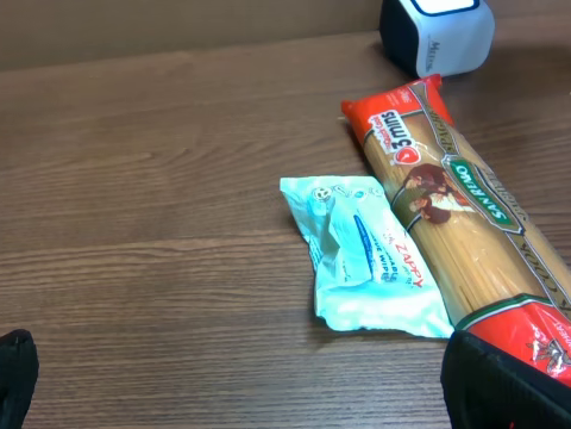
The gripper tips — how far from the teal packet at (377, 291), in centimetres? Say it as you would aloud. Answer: Sixteen centimetres
